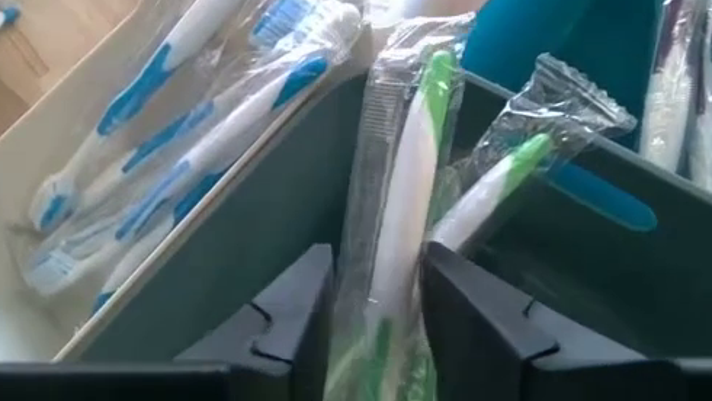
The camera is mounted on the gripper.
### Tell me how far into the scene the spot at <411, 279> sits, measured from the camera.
12.4 cm

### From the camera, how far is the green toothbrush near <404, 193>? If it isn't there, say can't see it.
12.0 cm

